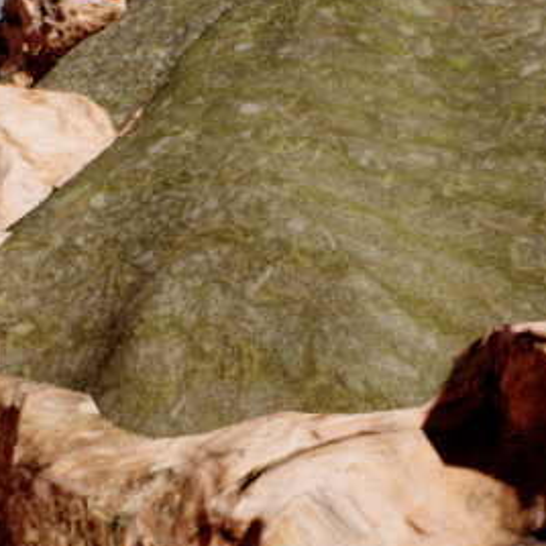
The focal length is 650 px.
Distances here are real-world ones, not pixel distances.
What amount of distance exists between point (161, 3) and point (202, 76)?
33643 millimetres

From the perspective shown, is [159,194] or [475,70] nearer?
[159,194]

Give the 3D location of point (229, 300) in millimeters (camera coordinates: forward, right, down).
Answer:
(17170, -1136, 716)

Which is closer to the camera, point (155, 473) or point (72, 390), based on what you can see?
point (155, 473)

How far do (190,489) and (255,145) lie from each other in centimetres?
1418

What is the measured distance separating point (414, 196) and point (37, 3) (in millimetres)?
73433

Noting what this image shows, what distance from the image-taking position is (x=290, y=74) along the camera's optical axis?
28.5m

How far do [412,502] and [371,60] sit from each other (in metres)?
22.6

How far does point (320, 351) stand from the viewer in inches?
598

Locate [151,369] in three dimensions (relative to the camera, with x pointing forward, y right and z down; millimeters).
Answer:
(16091, -2963, 2370)

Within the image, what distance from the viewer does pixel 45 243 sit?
952 inches

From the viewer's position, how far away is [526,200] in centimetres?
2004

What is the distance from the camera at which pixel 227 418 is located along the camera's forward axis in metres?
14.7

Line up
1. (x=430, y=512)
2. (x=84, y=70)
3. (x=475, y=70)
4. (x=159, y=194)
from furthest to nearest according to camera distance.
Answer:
(x=84, y=70) > (x=475, y=70) > (x=159, y=194) > (x=430, y=512)

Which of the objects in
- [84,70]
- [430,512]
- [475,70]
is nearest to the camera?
[430,512]

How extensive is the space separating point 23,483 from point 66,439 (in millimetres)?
1292

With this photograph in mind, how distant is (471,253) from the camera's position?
59.7 ft

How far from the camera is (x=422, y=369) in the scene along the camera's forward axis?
14.7m

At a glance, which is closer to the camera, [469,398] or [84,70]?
[469,398]

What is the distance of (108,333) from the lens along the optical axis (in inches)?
722

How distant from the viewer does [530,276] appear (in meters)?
17.1

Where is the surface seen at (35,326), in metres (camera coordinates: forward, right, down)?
(20.77, -7.49, 1.70)

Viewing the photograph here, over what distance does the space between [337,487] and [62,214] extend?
18178mm
